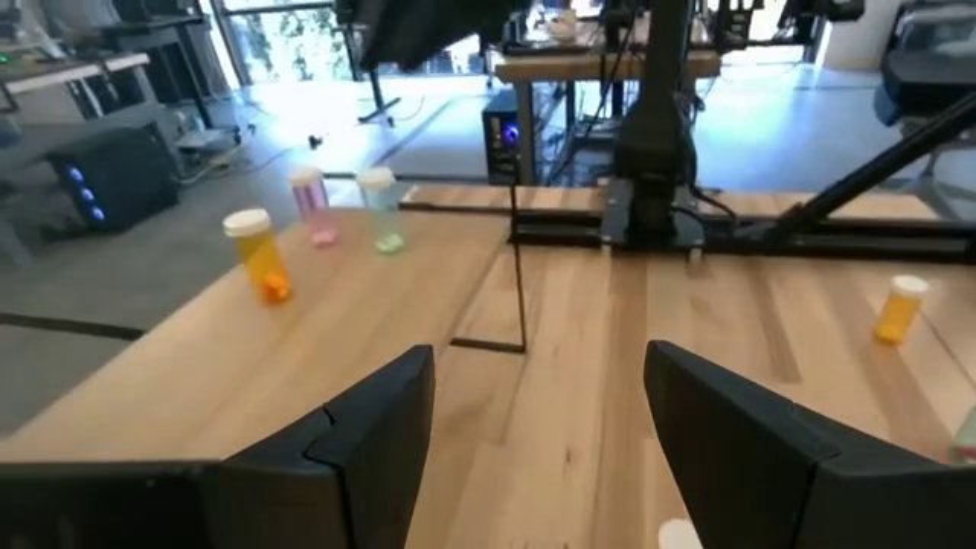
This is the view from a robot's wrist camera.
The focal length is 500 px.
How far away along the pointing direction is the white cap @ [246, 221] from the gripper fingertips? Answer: 22.1 cm.
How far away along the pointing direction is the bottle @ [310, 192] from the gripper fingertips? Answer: 30.3 cm.
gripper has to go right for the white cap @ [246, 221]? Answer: Nope.
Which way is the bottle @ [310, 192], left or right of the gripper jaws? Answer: Left.
